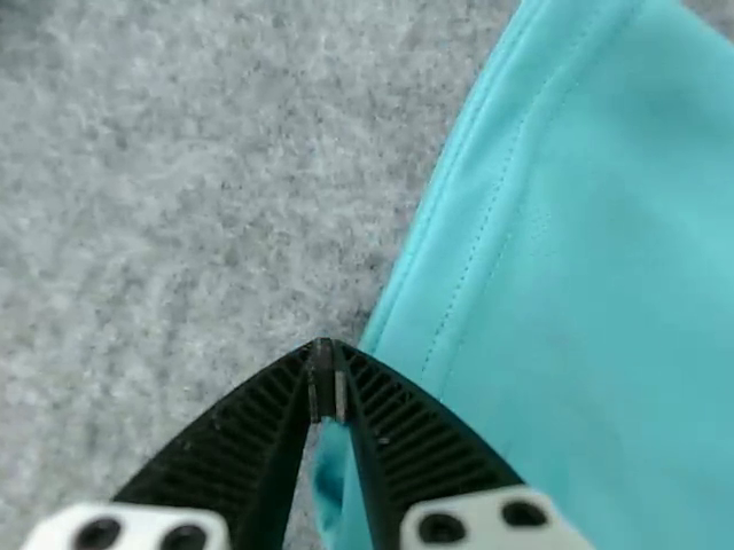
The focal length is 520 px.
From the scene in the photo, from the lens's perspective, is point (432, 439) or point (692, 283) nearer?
point (432, 439)

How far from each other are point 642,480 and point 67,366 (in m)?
0.14

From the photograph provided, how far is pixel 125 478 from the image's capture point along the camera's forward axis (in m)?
0.13

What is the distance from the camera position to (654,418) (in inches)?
5.11

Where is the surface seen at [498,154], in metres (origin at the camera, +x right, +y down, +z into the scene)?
(0.034, -0.027, 0.121)

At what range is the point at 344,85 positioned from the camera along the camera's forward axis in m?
0.12

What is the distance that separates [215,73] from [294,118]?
0.066ft

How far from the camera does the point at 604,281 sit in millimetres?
126

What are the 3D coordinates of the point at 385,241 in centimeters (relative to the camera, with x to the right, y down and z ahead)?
(0.8, -0.7, 12.7)

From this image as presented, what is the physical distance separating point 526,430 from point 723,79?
0.09 meters

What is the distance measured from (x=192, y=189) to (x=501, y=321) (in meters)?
0.08

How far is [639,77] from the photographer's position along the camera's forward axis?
4.72 inches

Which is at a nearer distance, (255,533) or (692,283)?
(255,533)

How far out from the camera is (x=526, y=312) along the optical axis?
12.6cm

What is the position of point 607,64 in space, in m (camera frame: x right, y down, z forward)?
(0.058, -0.047, 0.120)

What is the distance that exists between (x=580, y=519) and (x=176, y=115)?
0.458ft

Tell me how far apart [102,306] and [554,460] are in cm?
11.7

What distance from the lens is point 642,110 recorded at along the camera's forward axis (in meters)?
0.12

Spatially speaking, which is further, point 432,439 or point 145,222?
point 145,222

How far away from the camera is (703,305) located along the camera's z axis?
0.413 ft

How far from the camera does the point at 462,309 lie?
12.5 centimetres
